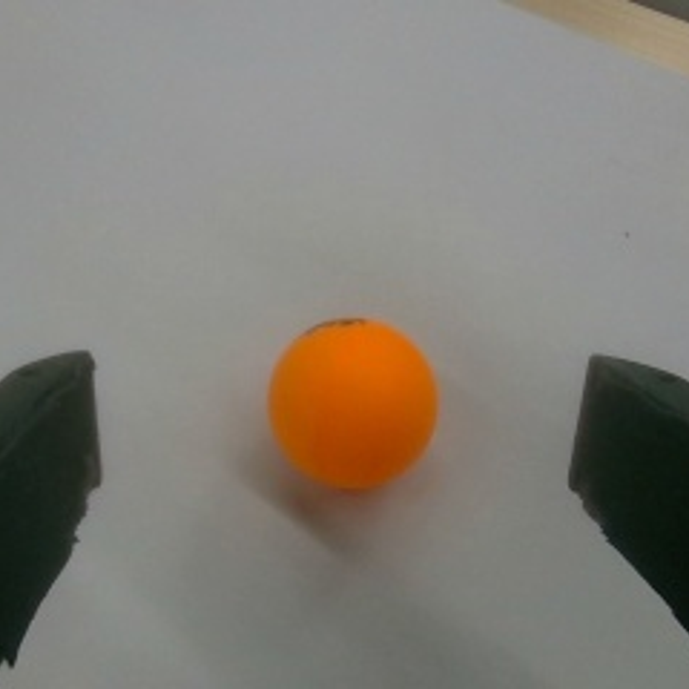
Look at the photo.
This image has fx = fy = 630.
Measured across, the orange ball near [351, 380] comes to 3.7 centimeters.
